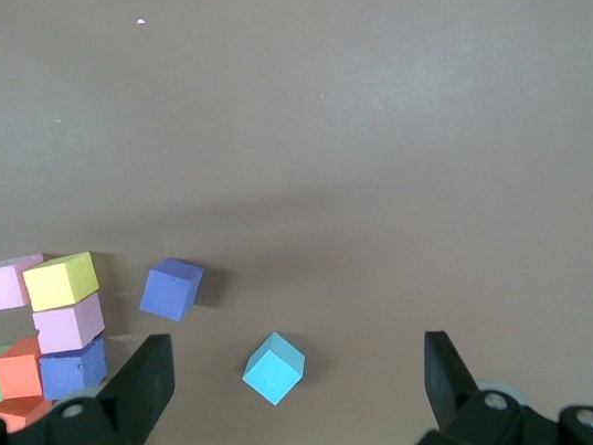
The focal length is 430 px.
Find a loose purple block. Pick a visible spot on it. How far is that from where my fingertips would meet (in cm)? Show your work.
Where the fingertips would meet: pixel (299, 337), depth ≈ 16.4 cm
Loose purple block: pixel (171, 289), depth ≈ 57.6 cm
Ahead = object depth - fingertip depth = 57.6 - 16.4 = 41.2 cm
Right of the fingertips ≈ -20.1 cm
Down from the fingertips ≈ 8.6 cm
Straight-line distance = √(ahead² + right² + down²) = √(41.2² + (-20.1)² + 8.6²) = 46.6 cm
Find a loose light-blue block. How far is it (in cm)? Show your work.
Location: (274, 369)
Edge pixels: (257, 391), (293, 346)
Apparent span = √((293 - 257)² + (391 - 346)²) = 58 px
True span ≈ 7.7 cm
Distance from the camera = focal length · true span / apparent span = 430 · 7.7 / 58 = 57.1 cm
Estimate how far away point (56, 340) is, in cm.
58.6
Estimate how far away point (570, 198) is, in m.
0.608
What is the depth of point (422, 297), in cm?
63.0
